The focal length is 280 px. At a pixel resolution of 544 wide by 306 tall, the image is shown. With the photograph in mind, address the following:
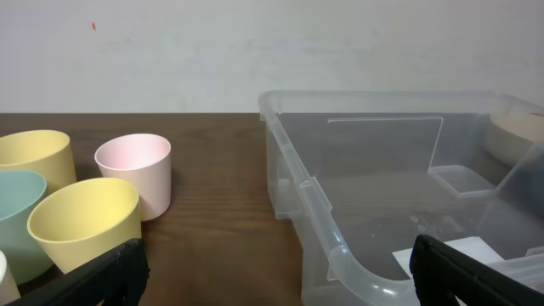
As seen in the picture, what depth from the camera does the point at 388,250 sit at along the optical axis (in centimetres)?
31.0

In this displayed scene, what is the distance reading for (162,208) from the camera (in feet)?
1.093

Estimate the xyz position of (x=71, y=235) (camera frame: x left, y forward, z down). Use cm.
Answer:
(18.8, 25.4, 7.5)

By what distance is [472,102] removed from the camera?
0.419 meters

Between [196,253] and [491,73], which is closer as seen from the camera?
[196,253]

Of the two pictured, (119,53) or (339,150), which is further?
(119,53)

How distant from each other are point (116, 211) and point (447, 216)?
1.297 feet

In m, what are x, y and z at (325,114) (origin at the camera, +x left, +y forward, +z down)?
(-0.069, 0.368, -0.053)

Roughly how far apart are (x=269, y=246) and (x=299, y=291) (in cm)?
6.0

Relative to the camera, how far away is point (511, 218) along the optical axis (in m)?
0.366

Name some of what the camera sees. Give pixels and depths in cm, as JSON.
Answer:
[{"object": "container", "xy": [316, 213], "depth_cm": 17.0}, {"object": "yellow cup", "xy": [86, 222], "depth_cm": 26.2}, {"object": "pink cup", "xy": [134, 171], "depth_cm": 27.7}]

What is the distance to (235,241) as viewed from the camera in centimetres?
31.0

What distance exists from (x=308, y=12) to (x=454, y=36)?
319 mm

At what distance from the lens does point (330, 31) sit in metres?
0.537

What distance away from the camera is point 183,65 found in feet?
1.769

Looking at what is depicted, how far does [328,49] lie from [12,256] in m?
0.551

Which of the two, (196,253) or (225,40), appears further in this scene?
(225,40)

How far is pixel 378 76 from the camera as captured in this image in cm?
59.7
